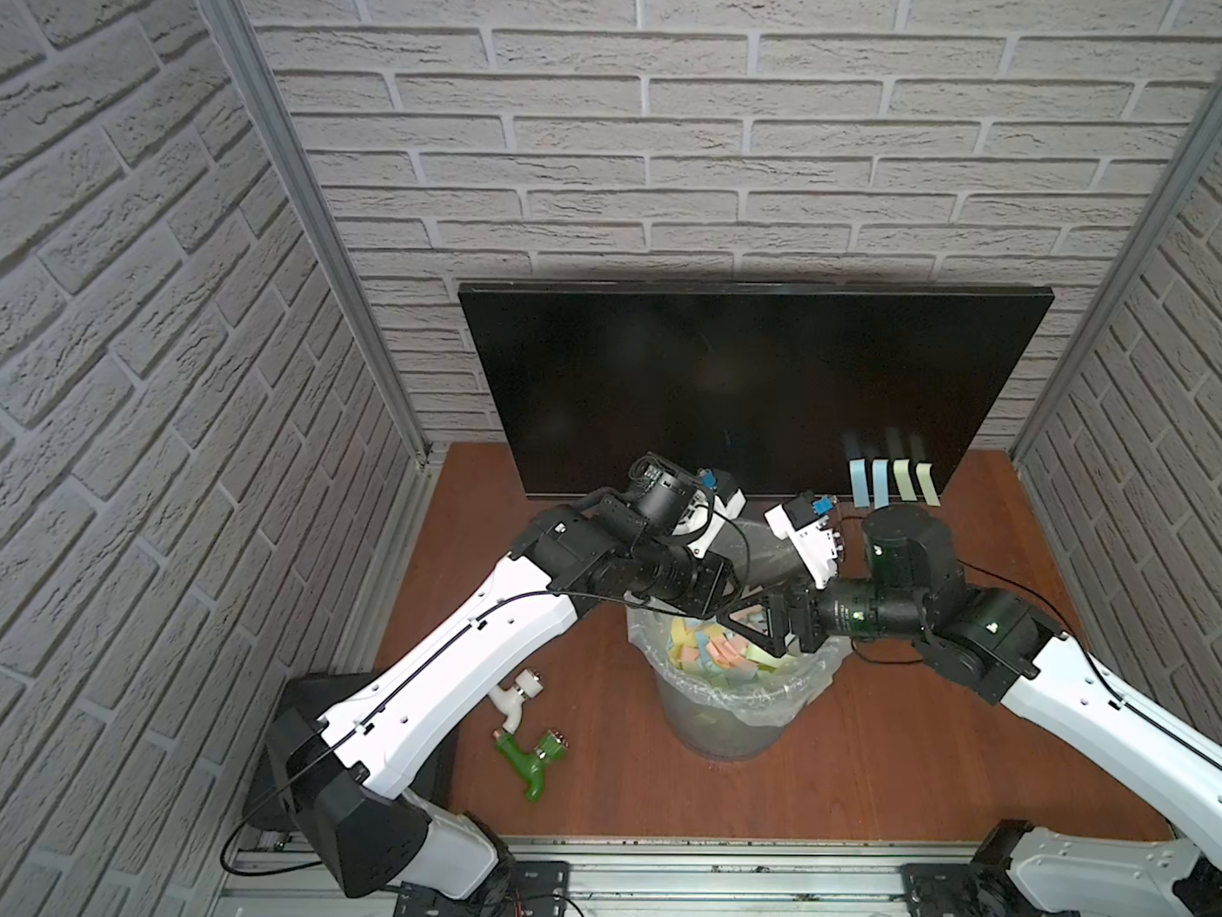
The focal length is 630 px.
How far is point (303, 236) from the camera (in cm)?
89.6
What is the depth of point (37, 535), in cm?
52.5
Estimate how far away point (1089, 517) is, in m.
1.06
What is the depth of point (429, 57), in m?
0.76
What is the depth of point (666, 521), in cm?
56.0
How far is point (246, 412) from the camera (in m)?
0.78
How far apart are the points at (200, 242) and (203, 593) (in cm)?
39.0
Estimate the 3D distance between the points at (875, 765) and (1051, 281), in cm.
78.7
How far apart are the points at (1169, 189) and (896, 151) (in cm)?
37.9
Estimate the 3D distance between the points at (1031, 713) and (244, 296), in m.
0.95
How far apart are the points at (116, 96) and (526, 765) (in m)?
0.83
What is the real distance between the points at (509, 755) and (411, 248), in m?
0.76
